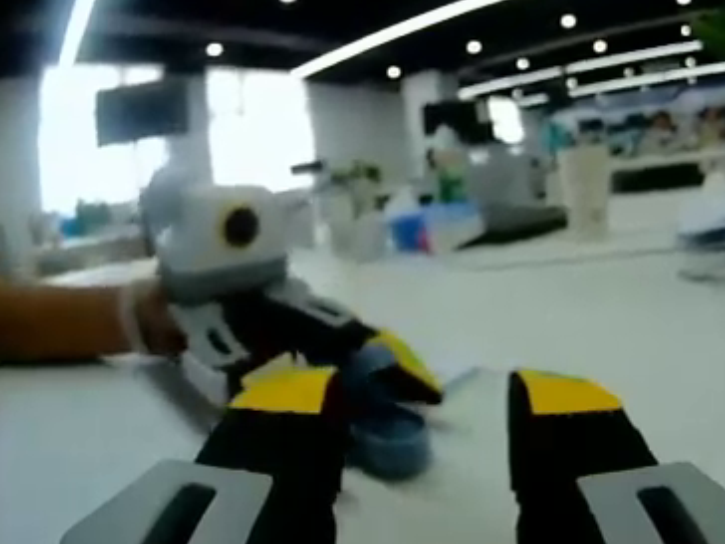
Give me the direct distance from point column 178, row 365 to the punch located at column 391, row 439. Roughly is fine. 0.2 meters.
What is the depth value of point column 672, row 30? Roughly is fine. 3.6 meters.
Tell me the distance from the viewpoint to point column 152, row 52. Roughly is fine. 4.0 meters.
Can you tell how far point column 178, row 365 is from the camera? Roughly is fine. 0.3 meters.
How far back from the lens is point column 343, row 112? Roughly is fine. 5.7 meters.
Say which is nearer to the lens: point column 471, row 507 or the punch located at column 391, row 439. Point column 471, row 507.
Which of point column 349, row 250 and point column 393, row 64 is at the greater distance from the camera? Point column 393, row 64.
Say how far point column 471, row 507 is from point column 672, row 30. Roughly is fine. 6.0 meters.
